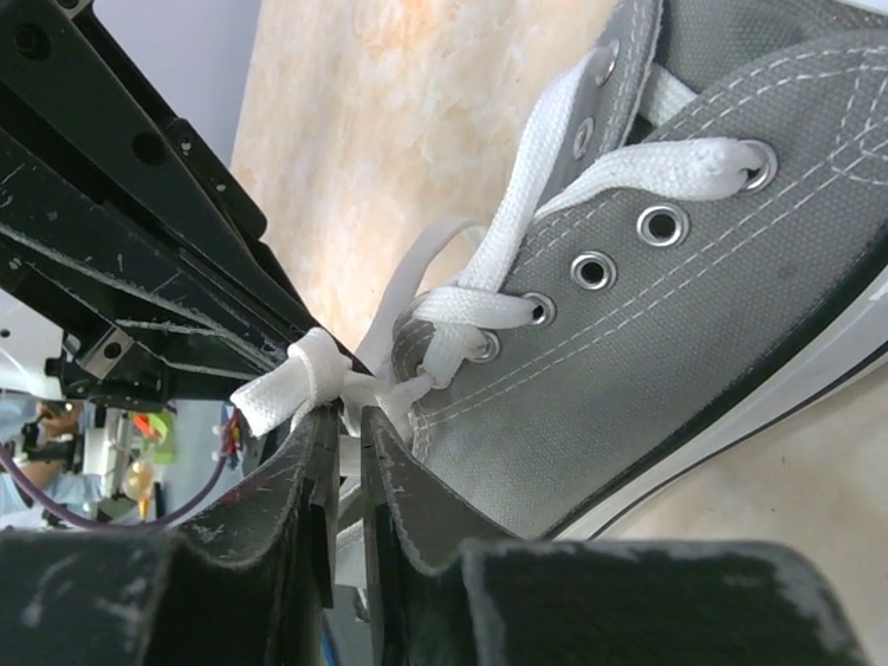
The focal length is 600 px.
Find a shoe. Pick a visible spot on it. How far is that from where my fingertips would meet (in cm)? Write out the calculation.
Where the fingertips would meet: at (346, 420), depth ≈ 14.9 cm
Shoe: at (706, 271), depth ≈ 11.2 cm
Forward = object depth − fingertip depth = 11.2 − 14.9 = -3.7 cm
Right of the fingertips ≈ 6.9 cm
Down from the fingertips ≈ -3.3 cm
Total distance = √(forward² + right² + down²) = √((-3.7)² + 6.9² + (-3.3)²) = 8.5 cm
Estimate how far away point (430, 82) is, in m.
0.29
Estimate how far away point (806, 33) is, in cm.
9.6
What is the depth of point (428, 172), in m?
0.28
